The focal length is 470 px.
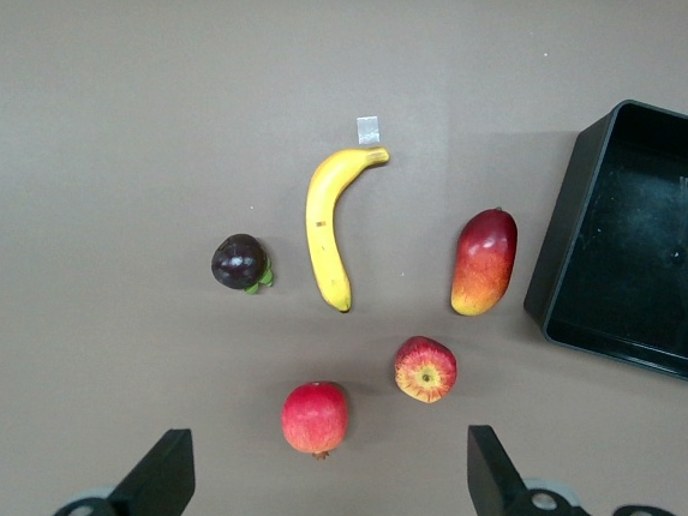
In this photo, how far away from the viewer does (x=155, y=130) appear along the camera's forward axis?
0.55 m

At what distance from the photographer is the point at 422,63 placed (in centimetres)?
51.8

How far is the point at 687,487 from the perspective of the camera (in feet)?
1.79

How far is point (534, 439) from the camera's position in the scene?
55.4 centimetres

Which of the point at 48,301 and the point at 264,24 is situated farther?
the point at 48,301

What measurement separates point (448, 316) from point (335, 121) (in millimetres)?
261

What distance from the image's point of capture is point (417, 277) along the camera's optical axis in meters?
0.55

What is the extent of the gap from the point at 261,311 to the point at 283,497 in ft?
0.79

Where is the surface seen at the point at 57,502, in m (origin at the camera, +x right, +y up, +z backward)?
(-0.373, -0.318, -0.613)

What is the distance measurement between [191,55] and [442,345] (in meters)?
0.44

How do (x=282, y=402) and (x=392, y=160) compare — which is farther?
(x=282, y=402)

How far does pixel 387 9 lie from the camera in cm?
51.5

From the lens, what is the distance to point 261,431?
0.58 metres

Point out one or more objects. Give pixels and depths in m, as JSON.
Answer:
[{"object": "mango", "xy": [483, 262], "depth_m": 0.482}, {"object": "banana", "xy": [329, 223], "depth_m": 0.511}, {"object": "black tray", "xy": [647, 233], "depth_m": 0.517}, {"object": "bench", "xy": [120, 112], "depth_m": 0.551}]

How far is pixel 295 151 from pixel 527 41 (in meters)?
0.29

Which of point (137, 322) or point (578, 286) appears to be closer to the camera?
point (578, 286)

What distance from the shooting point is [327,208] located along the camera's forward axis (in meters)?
0.51

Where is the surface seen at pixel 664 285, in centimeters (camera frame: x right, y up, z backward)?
(37.2, -3.1, -52.0)
